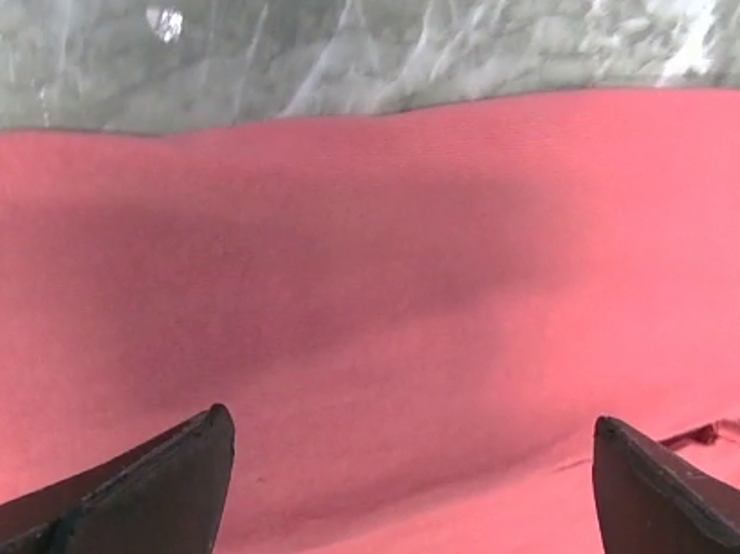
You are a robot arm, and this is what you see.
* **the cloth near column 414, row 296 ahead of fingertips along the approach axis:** 5.1 cm
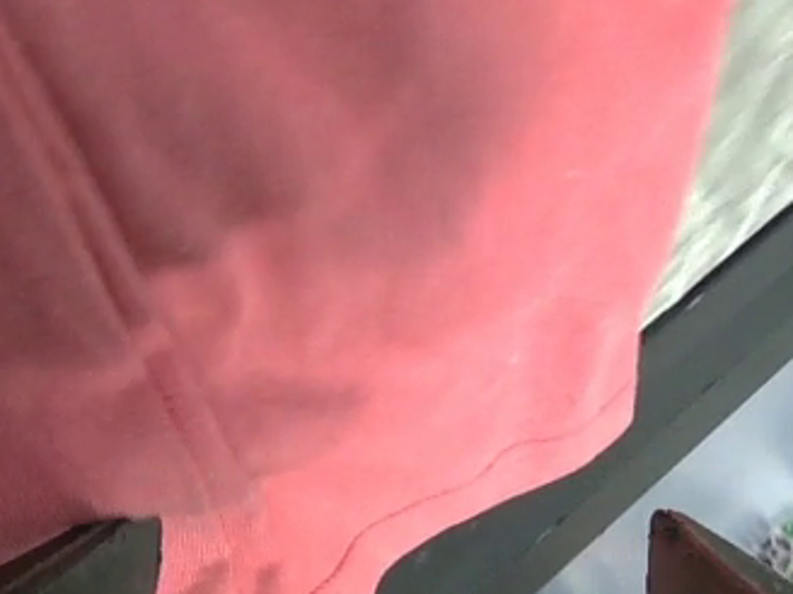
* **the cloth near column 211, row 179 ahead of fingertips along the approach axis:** 1.6 cm
